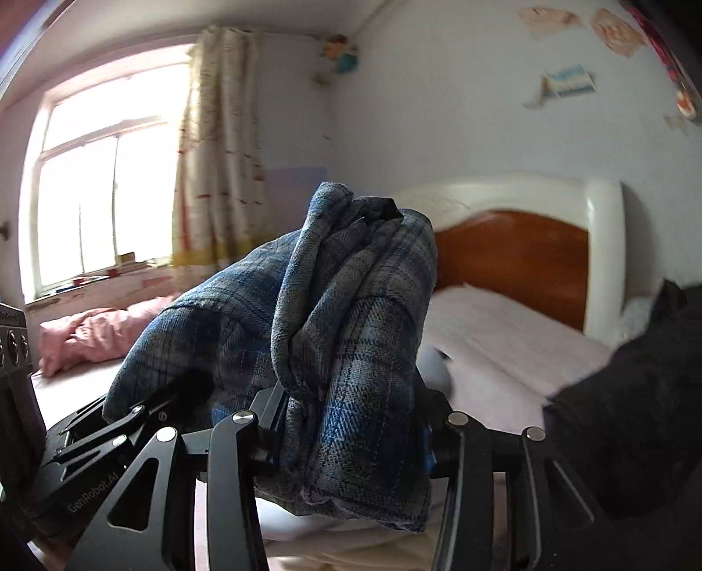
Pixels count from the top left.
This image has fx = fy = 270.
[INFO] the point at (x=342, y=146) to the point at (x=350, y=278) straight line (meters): 1.67
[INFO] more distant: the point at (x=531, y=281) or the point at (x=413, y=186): point at (x=413, y=186)
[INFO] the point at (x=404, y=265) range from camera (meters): 0.11
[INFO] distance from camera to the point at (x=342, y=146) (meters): 1.50
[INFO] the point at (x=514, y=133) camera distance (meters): 0.61
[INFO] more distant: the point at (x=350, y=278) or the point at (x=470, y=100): point at (x=470, y=100)
